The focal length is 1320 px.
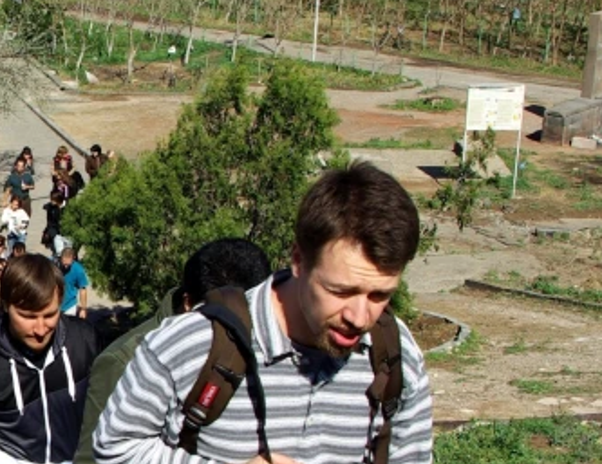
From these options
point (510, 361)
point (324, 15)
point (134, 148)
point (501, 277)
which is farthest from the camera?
point (324, 15)

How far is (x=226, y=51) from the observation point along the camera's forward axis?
40989 mm

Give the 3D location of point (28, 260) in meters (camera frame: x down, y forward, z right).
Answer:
(0.09, 4.14, -0.87)

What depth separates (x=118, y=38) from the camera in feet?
140

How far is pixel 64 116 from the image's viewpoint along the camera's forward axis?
30549mm

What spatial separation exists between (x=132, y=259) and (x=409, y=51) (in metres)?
35.6

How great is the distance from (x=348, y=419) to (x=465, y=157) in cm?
2057

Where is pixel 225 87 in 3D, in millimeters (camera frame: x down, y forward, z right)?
(-1279, 11803, -679)

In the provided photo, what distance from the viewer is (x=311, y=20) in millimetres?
50632

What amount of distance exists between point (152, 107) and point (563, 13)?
804 inches

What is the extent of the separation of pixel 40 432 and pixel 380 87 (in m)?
33.4

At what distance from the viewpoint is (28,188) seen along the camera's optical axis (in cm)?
1798

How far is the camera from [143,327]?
4.11 metres

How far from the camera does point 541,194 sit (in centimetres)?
2440

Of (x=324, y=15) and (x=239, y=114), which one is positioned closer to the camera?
(x=239, y=114)

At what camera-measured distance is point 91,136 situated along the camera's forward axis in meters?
28.1

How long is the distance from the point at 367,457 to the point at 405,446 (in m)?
0.09

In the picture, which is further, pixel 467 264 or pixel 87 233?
pixel 467 264

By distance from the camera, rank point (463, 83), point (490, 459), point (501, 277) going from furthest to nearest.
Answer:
1. point (463, 83)
2. point (501, 277)
3. point (490, 459)

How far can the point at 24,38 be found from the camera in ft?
88.7

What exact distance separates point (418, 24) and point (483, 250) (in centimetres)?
3388

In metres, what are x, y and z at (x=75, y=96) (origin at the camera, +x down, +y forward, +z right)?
(-3.45, 33.41, -5.73)

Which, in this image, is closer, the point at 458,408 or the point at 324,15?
the point at 458,408
